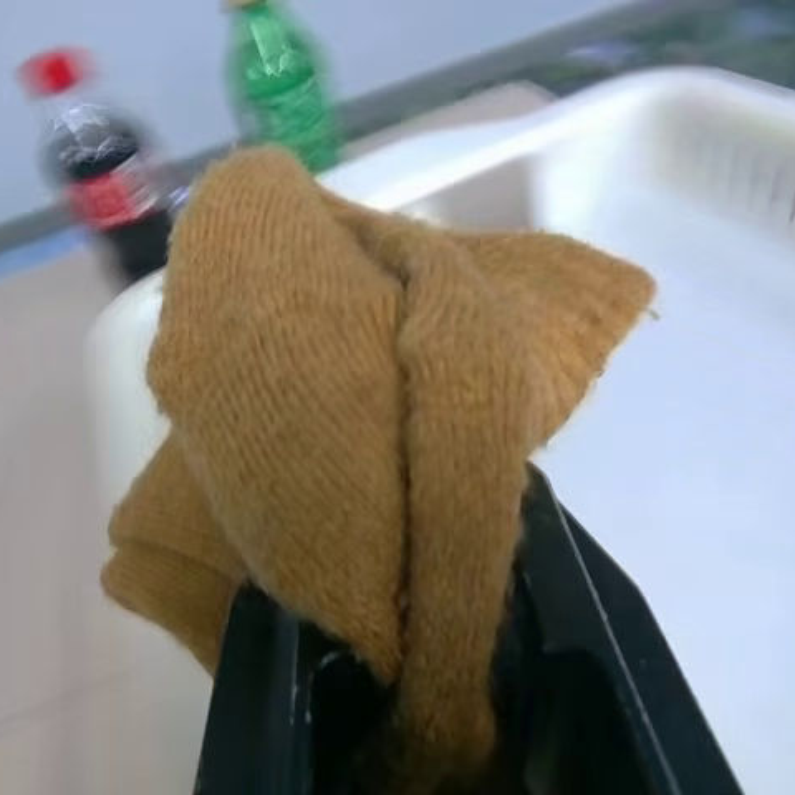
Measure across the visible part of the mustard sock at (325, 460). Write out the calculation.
Real size ≈ 3.7 cm
Opposite edges: (156, 400), (521, 530)
Size in the image = sqrt((521 - 156)^2 + (530 - 400)^2) = 387 px
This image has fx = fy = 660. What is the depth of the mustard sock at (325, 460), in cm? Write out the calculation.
Distance = focal length * real size / size in the image = 660 * 3.7 / 387 = 6.3 cm
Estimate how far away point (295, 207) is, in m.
0.077
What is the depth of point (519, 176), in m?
0.276
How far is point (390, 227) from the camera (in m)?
0.088
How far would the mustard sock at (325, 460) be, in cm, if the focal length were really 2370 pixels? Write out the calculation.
Distance = focal length * real size / size in the image = 2370 * 3.7 / 387 = 22.7 cm
